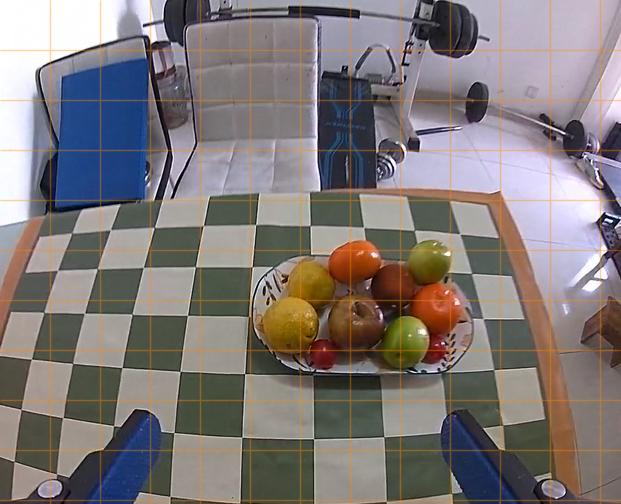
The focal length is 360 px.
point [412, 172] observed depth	172 cm
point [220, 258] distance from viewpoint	48 cm
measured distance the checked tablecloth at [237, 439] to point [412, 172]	162 cm
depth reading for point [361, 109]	169 cm
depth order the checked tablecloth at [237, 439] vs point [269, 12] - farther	Point [269, 12]
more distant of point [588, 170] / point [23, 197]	Point [588, 170]
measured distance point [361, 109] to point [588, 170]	171 cm
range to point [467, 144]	195 cm
